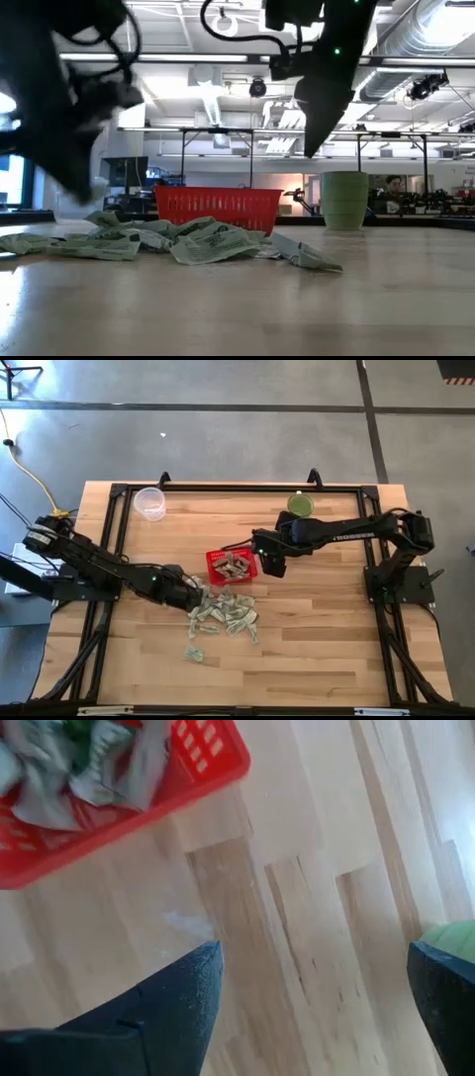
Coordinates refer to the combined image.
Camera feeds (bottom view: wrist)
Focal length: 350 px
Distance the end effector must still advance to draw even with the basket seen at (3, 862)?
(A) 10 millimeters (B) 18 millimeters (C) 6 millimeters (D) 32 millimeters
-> D
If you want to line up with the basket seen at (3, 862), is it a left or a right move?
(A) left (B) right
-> A
